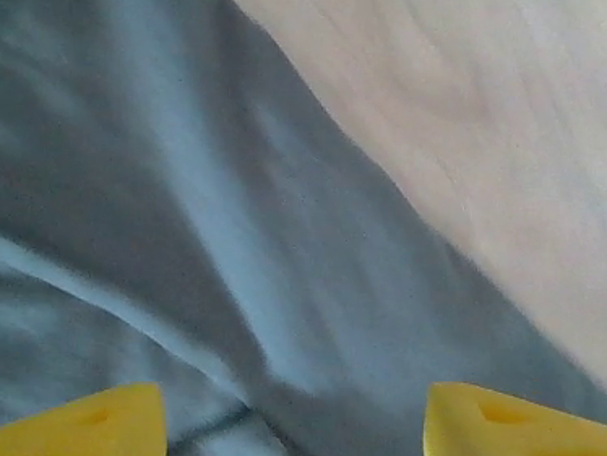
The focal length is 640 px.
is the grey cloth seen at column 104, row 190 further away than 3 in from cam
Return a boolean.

true

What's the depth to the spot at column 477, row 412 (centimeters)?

8.1

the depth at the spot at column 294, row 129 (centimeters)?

20.3

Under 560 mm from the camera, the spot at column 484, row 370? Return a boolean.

true

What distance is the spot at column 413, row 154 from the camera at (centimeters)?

25.9

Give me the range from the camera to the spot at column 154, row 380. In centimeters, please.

20.3

